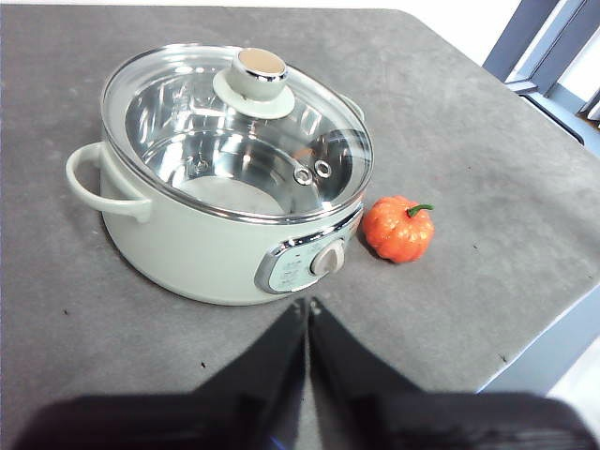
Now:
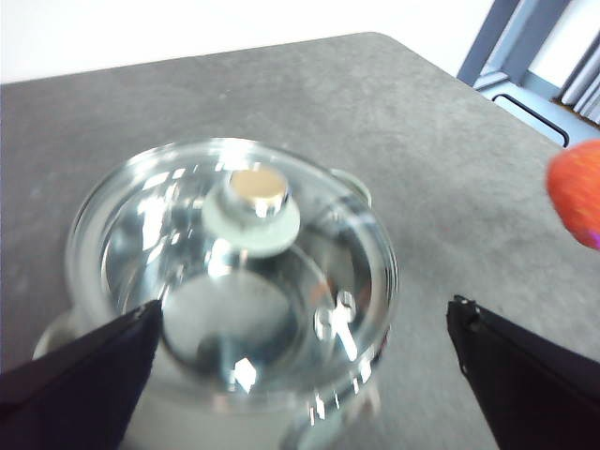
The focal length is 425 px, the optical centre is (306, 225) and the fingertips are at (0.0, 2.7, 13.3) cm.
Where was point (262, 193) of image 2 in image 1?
[264, 70]
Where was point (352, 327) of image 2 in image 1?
[328, 198]
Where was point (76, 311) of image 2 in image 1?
[104, 143]
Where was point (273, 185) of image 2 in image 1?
[273, 65]
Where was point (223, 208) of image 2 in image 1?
[231, 81]
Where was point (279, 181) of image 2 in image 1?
[279, 62]
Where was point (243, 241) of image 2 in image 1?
[244, 107]
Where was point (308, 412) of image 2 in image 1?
[282, 244]
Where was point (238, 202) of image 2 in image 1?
[243, 72]
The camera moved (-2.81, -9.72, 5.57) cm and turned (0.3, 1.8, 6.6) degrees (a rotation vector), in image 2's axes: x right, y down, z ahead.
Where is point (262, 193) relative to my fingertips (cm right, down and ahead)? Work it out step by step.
Match in image 1: (264, 70)
Lens distortion: small
Corrected for the turn = (264, 70) rotated by (-0.3, -1.8, -6.6) degrees = (233, 78)
Shift in y = 78 − 193 = -115 px
Pixels from centre = 78 − 225 = -147 px
Depth = (focal length × move down − pixels from centre × move ahead) ÷ shift = (425 × (-9.72) − (-147) × 5.57) ÷ (-115) = (-4131 − (-818.79)) ÷ (-115) = -3312.21 ÷ (-115) = 28.8 cm
Right of the camera = (x − centre x) × depth ÷ focal length = (262 − 306) × 28.8 ÷ 425 = -3.0 cm
Down from the camera = (y − centre y) × depth ÷ focal length = (193 − 225) × 28.8 ÷ 425 = -2.2 cm
Offset = (right, down, depth) − fingertips = (-3.0, -2.2, 28.8) − (0.0, 2.7, 13.3) = (-3.0, -4.9, 15.5) cm
Between the fingers? no
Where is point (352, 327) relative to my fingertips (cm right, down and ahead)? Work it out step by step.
Match in image 1: (328, 198)
Lens distortion: small
Corrected for the turn = (328, 198) rotated by (-0.3, -1.8, -6.6) degrees = (312, 199)
Shift in y = 199 − 327 = -128 px
Pixels from centre = 199 − 225 = -26 px
Depth = (focal length × move down − pixels from centre × move ahead) ÷ shift = (425 × (-9.72) − (-26) × 5.57) ÷ (-128) = (-4131 − (-144.82)) ÷ (-128) = -3986.18 ÷ (-128) = 31.1 cm
Right of the camera = (x − centre x) × depth ÷ focal length = (352 − 306) × 31.1 ÷ 425 = 3.4 cm
Down from the camera = (y − centre y) × depth ÷ focal length = (327 − 225) × 31.1 ÷ 425 = 7.5 cm
Offset = (right, down, depth) − fingertips = (3.4, 7.5, 31.1) − (0.0, 2.7, 13.3) = (3.4, 4.8, 17.8) cm
Between the fingers? no
